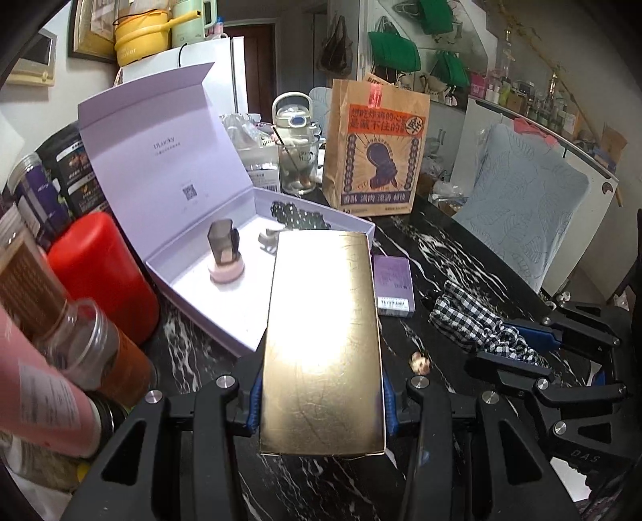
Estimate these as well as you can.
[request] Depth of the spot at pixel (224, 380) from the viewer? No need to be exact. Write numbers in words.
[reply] three inches
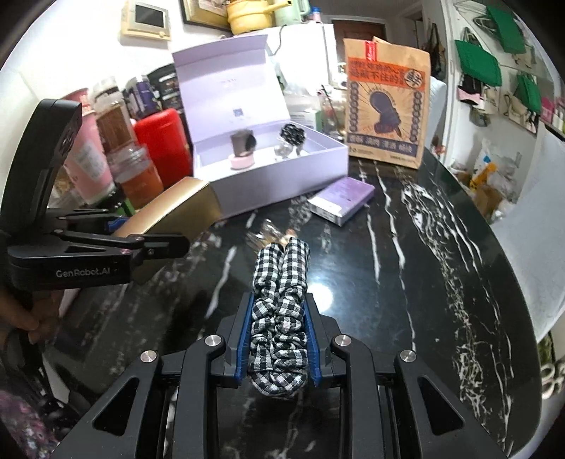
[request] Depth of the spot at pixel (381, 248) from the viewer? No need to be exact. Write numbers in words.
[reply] nine inches
